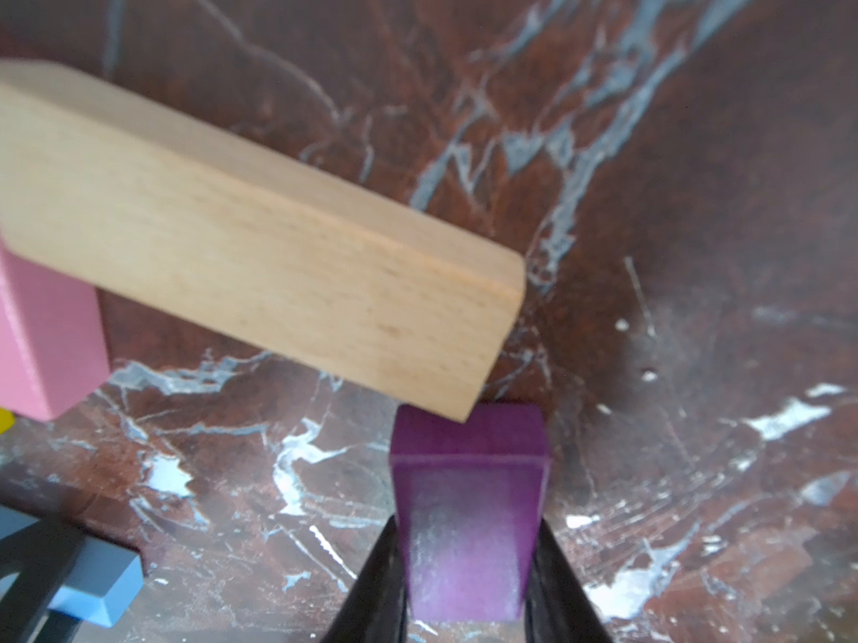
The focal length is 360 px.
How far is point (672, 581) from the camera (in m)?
0.101
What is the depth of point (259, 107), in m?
0.054
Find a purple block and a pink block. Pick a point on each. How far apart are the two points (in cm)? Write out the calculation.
Purple block: at (470, 472), depth ~ 6.6 cm
Pink block: at (52, 356), depth ~ 7.1 cm
Offset in the image plane ~ 8.4 cm
Depth offset = 7.1 - 6.6 = 0.5 cm
Straight-line distance = sqrt(offset in the image plane**2 + depth offset**2) = sqrt(8.4**2 + 0.5**2) = 8.4 cm
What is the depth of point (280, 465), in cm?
9.8
